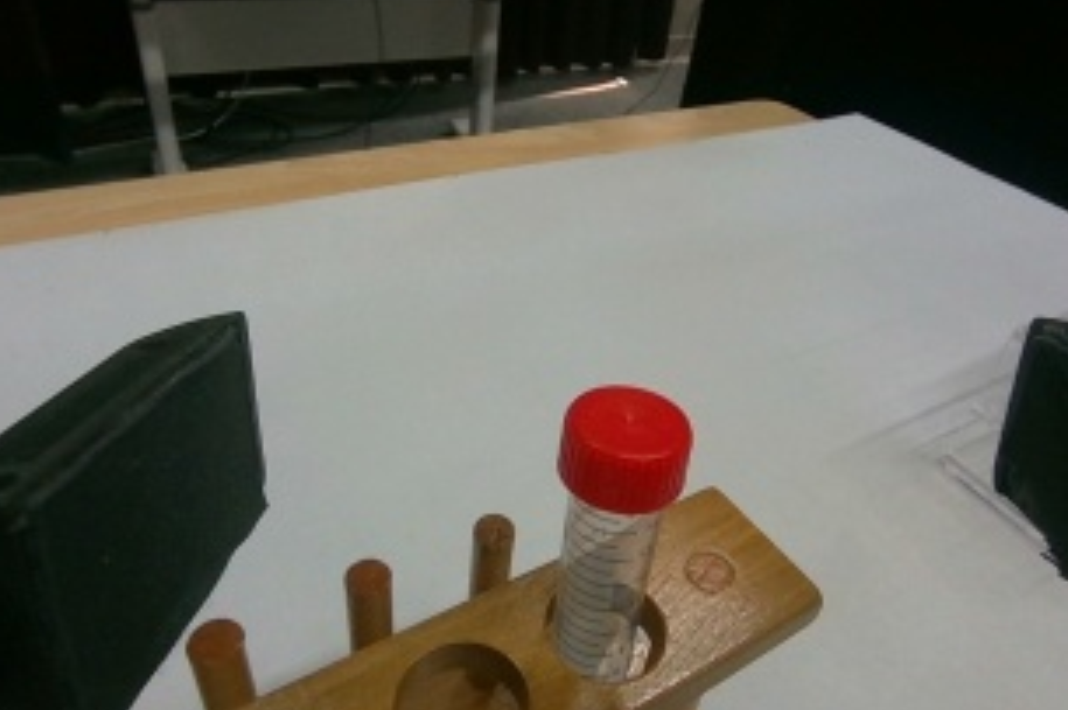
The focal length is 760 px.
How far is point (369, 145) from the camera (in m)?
1.940
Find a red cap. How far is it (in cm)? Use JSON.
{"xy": [625, 428], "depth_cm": 12.1}
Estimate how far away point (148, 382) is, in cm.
7.0
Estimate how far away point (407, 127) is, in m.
2.057
